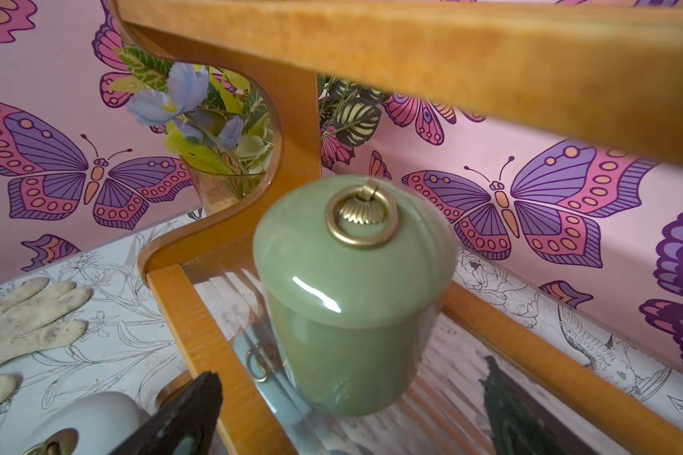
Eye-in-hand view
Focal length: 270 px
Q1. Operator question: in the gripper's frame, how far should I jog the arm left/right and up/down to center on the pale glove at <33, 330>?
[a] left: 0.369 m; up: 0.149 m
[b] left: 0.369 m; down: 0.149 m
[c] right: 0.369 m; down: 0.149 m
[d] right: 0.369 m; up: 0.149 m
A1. b

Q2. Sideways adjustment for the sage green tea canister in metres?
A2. right: 0.001 m

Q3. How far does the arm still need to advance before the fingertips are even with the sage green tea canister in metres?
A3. 0.015 m

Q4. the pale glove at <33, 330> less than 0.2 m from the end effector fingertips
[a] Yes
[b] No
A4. b

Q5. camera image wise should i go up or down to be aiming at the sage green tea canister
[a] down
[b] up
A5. b

